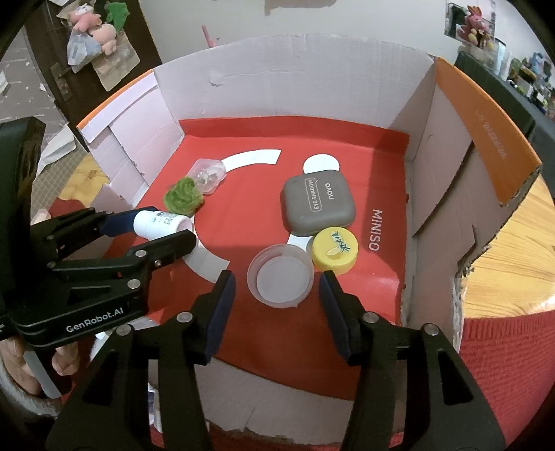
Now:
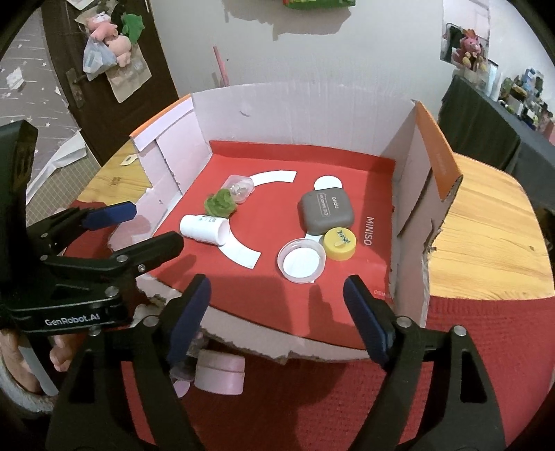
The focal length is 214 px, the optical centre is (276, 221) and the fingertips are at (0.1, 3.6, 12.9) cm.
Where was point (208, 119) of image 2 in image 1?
[174, 95]
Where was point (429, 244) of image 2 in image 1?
[467, 264]
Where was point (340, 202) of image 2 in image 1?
[335, 191]
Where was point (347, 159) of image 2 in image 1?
[345, 132]
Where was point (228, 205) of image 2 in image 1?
[191, 198]
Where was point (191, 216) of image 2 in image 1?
[148, 213]
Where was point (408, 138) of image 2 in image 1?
[425, 104]
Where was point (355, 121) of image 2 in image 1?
[352, 83]
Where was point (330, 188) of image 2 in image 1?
[323, 171]
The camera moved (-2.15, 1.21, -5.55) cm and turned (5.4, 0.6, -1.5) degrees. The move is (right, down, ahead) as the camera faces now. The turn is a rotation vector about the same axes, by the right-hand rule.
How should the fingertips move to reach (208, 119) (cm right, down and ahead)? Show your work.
Same point in image 1: (174, 95)
Lens distortion: too large to triangulate
Depth ≈ 26.2 cm
Right of the camera ≈ -9.3 cm
Down from the camera ≈ -14.1 cm
Offset = (right, down, depth) - fingertips = (-9.3, -14.1, 26.2) - (0.1, 3.6, 12.9) = (-9.4, -17.7, 13.3) cm
Would the fingertips close on that exact spot? no
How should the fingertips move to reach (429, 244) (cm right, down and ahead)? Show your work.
Same point in image 1: (467, 264)
Lens distortion: too large to triangulate
Depth ≈ 11.9 cm
Right of the camera ≈ 10.6 cm
Down from the camera ≈ 1.6 cm
Offset = (right, down, depth) - fingertips = (10.6, 1.6, 11.9) - (0.1, 3.6, 12.9) = (10.5, -2.0, -1.0) cm
Would the fingertips close on that exact spot? no
